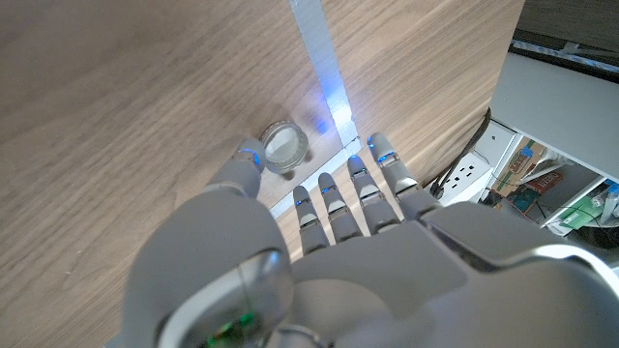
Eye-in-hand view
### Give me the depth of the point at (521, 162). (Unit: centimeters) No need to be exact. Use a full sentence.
Relative to the camera, the point at (521, 162) sits at a depth of 122 cm.

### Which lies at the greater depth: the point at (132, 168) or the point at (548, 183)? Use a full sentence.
Comparing the point at (548, 183) and the point at (132, 168), the more distant object is the point at (548, 183).

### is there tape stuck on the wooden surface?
yes, there is

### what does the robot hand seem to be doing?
reaching to grasp a small round object

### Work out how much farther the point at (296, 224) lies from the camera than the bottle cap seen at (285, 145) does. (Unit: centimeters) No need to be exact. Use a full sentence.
Measured from the camera, the point at (296, 224) sits behind the bottle cap seen at (285, 145) by 9 cm.

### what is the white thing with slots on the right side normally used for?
plugging in electrical devices

